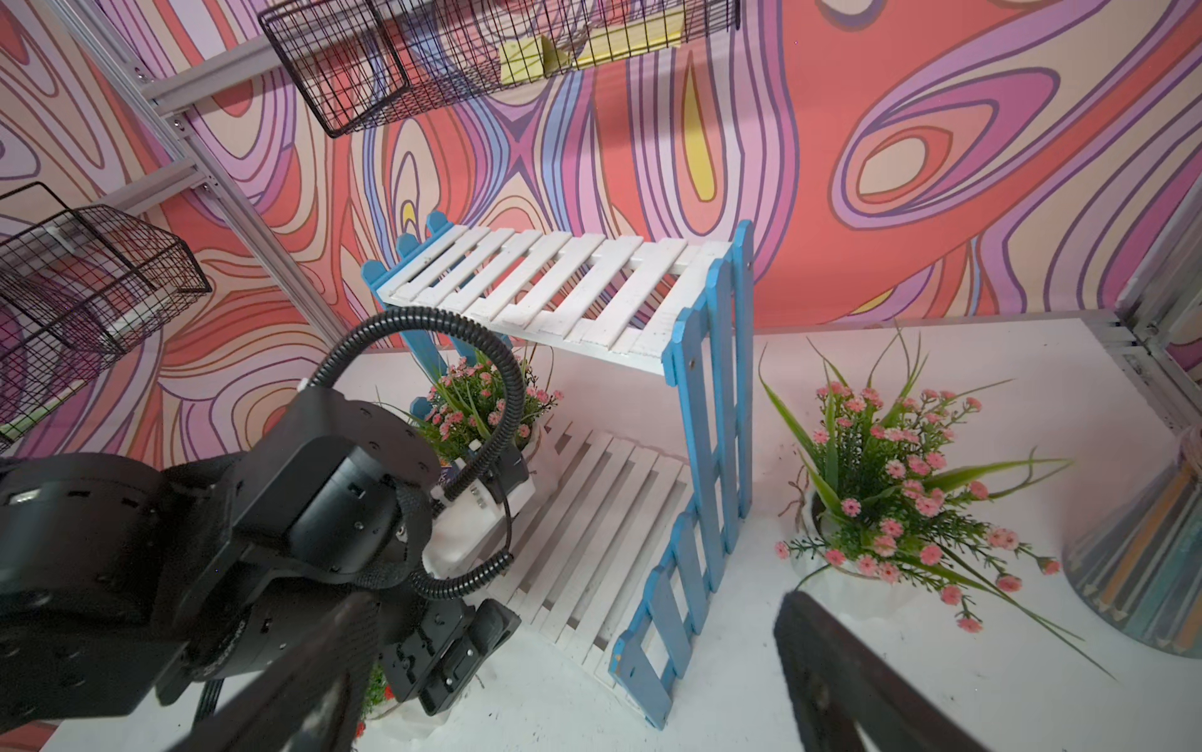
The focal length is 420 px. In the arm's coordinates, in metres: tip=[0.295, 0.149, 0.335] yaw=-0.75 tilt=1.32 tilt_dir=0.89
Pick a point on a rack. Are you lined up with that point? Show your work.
Rack: pixel (611, 581)
Spot straight below the gripper: below the picture
Gap right in the picture ≈ -0.054 m
Gap up in the picture ≈ 0.146 m
Picture right, in the arm's axes = (cos(yaw), sin(yaw)) = (cos(-0.75), sin(-0.75)) = (0.732, -0.682)
Picture up, in the arm's axes = (-sin(yaw), cos(yaw)) = (0.682, 0.732)
Move = gap right * picture right + gap up * picture up = -0.054 * (0.732, -0.682) + 0.146 * (0.682, 0.732) = (0.060, 0.144) m
New position = tip + move = (0.295, 0.149) + (0.060, 0.144) = (0.355, 0.293) m
Length of the move = sqrt(0.060^2 + 0.144^2) = 0.156 m
Lined up (within 0.02 m)? 0.156 >= 0.02, so no
